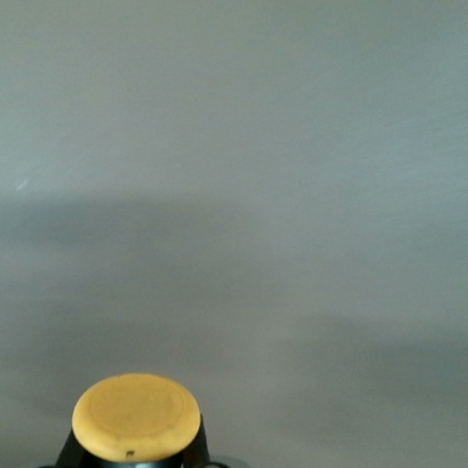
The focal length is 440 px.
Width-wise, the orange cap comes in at 3.9 cm.
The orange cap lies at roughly 13.4 cm from the camera.
